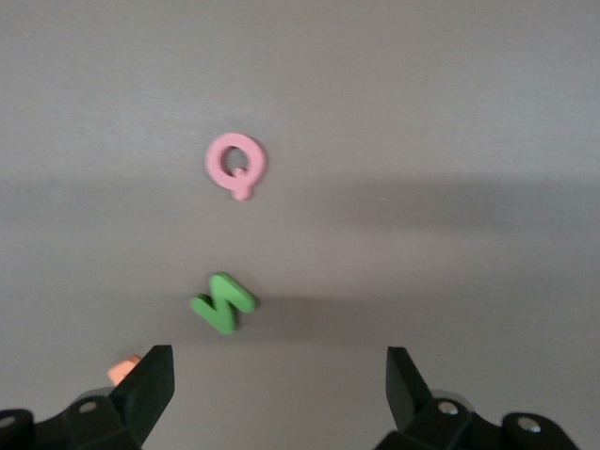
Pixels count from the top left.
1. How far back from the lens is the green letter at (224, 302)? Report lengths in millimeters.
It's about 230 millimetres away.
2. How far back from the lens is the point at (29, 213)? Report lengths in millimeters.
236 millimetres or so.
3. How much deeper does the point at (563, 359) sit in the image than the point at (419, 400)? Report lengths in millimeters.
I'd say 119 millimetres.
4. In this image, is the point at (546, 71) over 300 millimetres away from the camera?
no
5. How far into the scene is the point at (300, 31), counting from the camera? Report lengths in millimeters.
The camera is 209 millimetres from the point at (300, 31).
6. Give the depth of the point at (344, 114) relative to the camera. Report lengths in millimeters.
The camera is 215 millimetres from the point at (344, 114).
